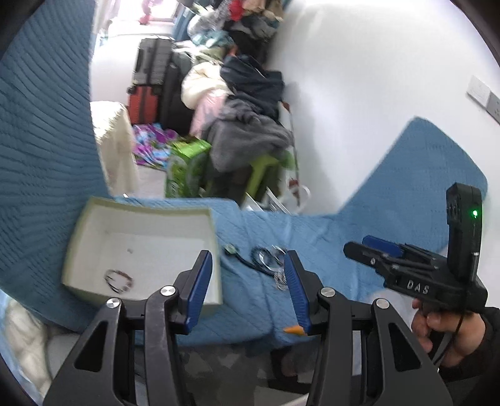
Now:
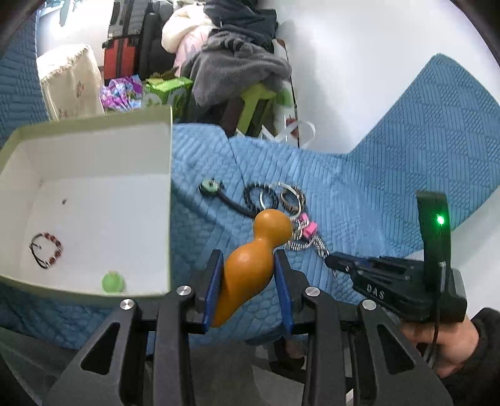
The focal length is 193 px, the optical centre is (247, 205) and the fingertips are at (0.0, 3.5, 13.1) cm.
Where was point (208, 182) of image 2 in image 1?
[228, 246]
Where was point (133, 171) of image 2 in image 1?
[180, 237]
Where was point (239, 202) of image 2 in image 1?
[248, 259]
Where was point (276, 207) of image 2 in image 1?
[272, 263]
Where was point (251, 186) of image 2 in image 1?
[255, 249]
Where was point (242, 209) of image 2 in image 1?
[250, 264]
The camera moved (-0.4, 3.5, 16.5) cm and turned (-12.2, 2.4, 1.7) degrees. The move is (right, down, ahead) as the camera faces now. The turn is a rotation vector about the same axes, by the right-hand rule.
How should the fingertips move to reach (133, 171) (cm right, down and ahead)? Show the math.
In image 1: (180, 237)
Lens distortion: too large to triangulate
Depth by eye ~ 22.7 cm
Right of the camera ~ -15.6 cm
Down from the camera ~ -4.7 cm
Offset = (right, down, depth) - fingertips = (-15.6, -4.7, 22.7) - (0.0, 3.5, 13.1) = (-15.6, -8.2, 9.6) cm
Between the fingers? no
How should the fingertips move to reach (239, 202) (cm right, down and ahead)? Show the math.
In image 1: (248, 259)
Lens distortion: too large to triangulate
Depth by eye ~ 27.2 cm
Right of the camera = (x - centre x) * depth / focal length = (239 - 247) * 27.2 / 193 = -1.1 cm
Down from the camera = (y - centre y) * depth / focal length = (202 - 205) * 27.2 / 193 = -0.4 cm
Offset = (right, down, depth) - fingertips = (-1.1, -0.4, 27.2) - (0.0, 3.5, 13.1) = (-1.1, -3.9, 14.1) cm
Between the fingers? no
